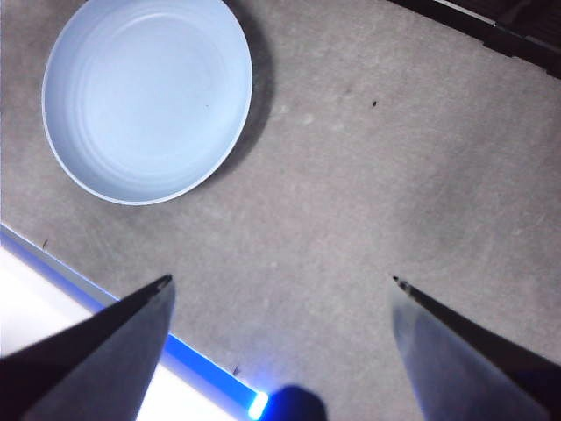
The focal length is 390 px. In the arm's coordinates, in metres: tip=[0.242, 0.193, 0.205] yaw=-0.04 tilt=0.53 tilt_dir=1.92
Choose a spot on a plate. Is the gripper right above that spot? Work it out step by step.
Plate: pixel (146, 82)
Spot straight below the gripper: (335, 268)
Offset right in the image ≈ -0.172 m
Offset up in the image ≈ 0.165 m
Image right, in the arm's axes = (cos(yaw), sin(yaw)) = (cos(-0.04), sin(-0.04)) = (0.999, -0.040)
Image up, in the arm's axes = (-sin(yaw), cos(yaw)) = (0.040, 0.999)
Move = offset right × image right + offset up × image up = -0.172 × (0.999, -0.040) + 0.165 × (0.040, 0.999) = (-0.165, 0.172) m
Target = tip + move = (0.242, 0.193) + (-0.165, 0.172) = (0.077, 0.365) m
Length of the move = √((-0.165)² + 0.172²) = 0.238 m
Lined up (within 0.02 m)? 0.238 ≥ 0.02, so no
